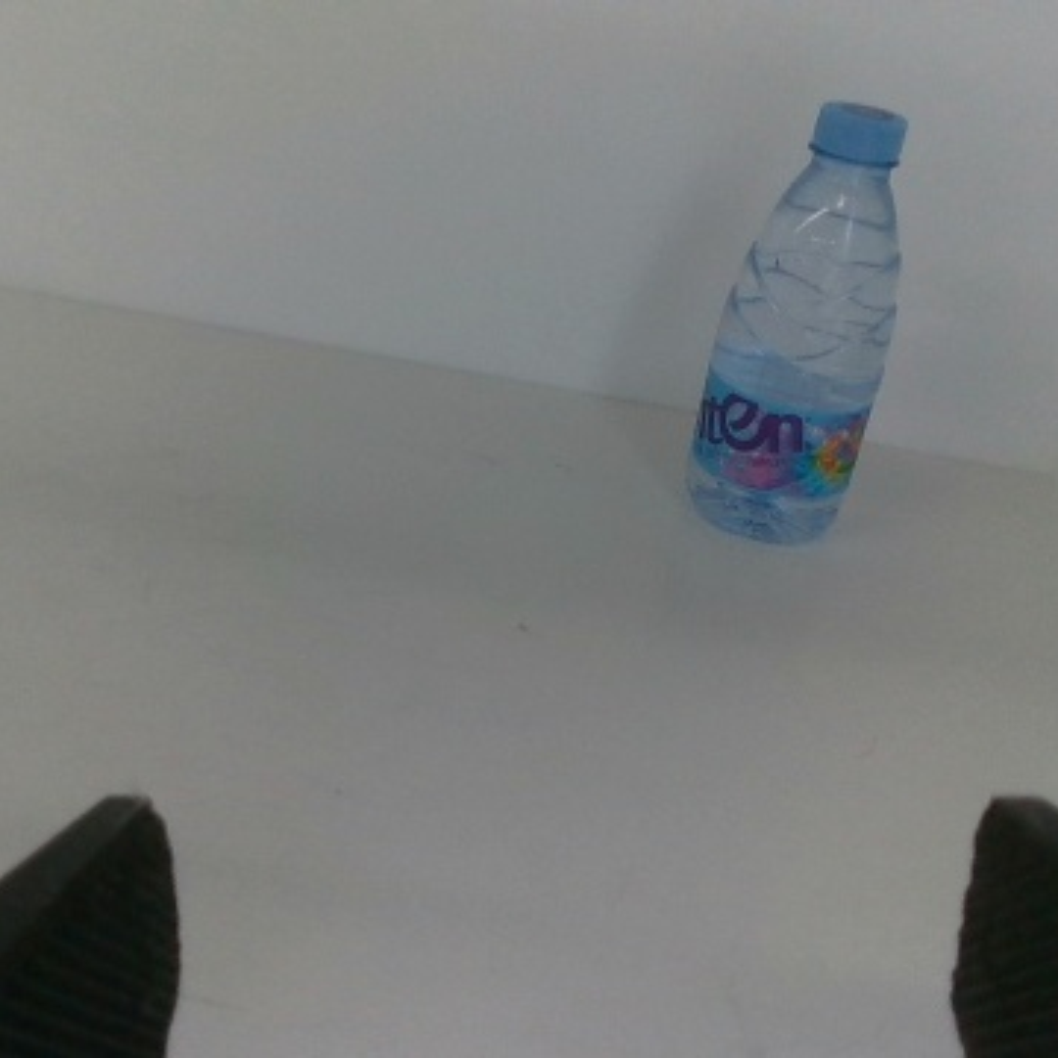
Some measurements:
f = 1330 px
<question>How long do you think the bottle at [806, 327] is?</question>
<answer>16.8 centimetres.</answer>
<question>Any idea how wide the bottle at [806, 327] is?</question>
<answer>6.3 centimetres.</answer>
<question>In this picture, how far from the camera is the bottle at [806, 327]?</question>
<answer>49.9 centimetres.</answer>
